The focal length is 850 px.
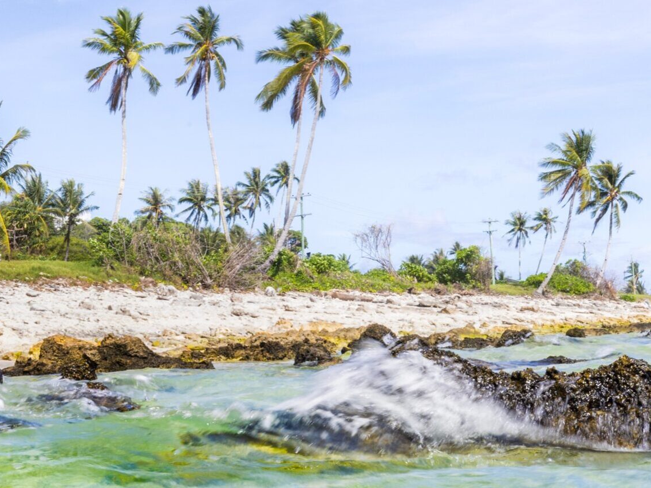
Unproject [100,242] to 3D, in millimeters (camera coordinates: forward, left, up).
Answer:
(29389, 7936, 61)

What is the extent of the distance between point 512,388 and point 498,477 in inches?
50.1

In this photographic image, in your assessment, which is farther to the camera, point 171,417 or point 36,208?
point 36,208

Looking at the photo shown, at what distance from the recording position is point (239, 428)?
203 inches

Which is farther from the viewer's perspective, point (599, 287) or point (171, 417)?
point (599, 287)

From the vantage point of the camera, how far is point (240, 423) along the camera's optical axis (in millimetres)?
5272

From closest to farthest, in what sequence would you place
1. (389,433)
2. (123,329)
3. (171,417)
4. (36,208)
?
(389,433), (171,417), (123,329), (36,208)

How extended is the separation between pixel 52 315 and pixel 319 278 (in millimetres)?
20635

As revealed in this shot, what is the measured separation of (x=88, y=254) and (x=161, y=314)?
20.0 metres

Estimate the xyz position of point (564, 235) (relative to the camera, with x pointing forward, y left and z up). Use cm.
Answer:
(4615, -1261, 46)

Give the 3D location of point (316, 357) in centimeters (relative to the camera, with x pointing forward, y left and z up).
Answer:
(1018, 11, -136)

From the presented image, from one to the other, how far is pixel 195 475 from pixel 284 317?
44.1ft

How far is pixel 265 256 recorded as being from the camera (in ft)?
106

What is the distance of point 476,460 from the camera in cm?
445

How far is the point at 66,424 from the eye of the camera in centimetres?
526

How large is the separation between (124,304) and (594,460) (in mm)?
12694

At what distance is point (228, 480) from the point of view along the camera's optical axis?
153 inches

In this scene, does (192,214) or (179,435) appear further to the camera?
(192,214)

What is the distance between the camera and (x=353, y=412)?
514 cm

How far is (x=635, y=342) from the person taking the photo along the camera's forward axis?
15.6 m

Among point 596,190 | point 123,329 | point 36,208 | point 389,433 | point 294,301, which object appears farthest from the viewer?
point 596,190

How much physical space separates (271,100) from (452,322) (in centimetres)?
1799

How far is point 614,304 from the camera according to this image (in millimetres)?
38701
